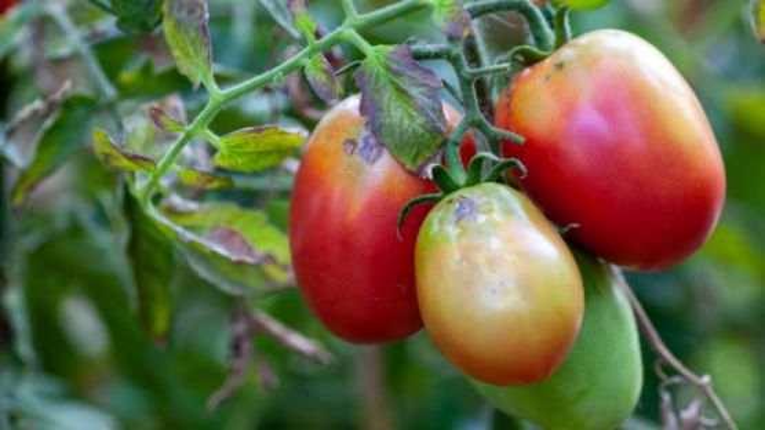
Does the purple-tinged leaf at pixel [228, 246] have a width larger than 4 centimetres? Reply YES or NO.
NO.
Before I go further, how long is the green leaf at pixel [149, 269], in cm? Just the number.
4.7
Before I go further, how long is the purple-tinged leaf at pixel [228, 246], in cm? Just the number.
4.7
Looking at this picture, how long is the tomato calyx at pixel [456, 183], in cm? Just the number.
3.4
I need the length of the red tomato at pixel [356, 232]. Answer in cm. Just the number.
6.4
